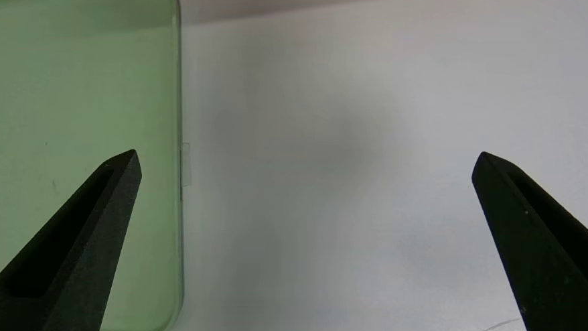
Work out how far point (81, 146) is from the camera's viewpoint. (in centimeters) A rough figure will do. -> 32 cm
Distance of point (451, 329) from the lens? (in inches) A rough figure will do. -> 10 in
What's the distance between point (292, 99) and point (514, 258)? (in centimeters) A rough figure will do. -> 21 cm
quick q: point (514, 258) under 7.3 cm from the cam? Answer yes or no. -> no
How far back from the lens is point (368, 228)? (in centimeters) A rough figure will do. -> 28 cm
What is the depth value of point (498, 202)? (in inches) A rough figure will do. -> 4 in
